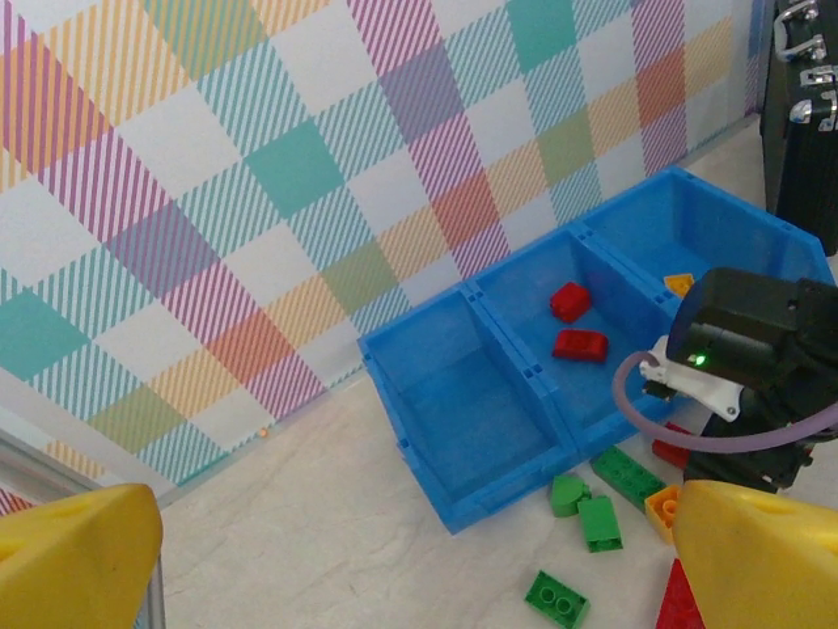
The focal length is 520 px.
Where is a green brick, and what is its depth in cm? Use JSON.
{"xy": [600, 530], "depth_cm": 47.2}
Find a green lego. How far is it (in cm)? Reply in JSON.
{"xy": [635, 484], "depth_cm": 49.9}
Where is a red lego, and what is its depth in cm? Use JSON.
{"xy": [571, 302], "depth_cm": 65.9}
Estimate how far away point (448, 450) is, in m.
0.617
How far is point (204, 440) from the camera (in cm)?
74.3
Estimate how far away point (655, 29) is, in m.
0.698
